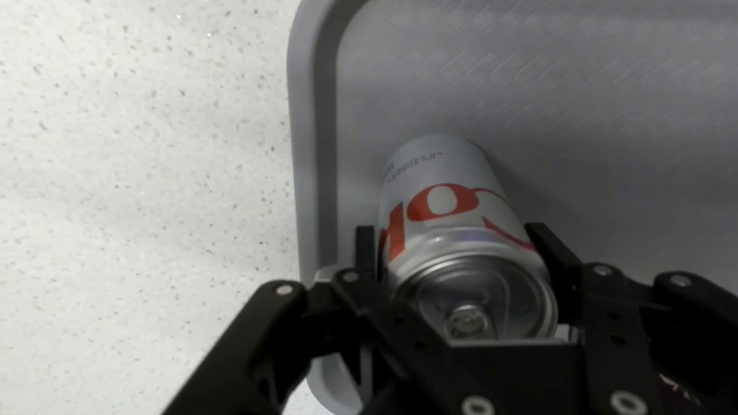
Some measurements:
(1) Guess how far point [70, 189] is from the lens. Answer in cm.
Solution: 23.0 cm
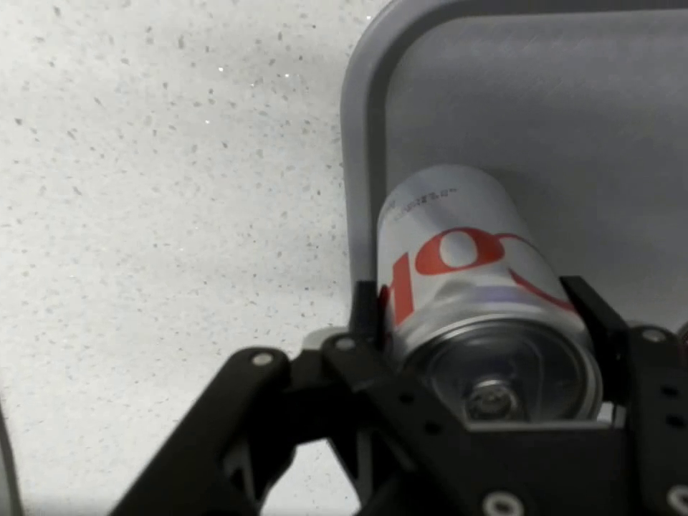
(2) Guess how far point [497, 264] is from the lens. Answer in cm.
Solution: 14.0 cm
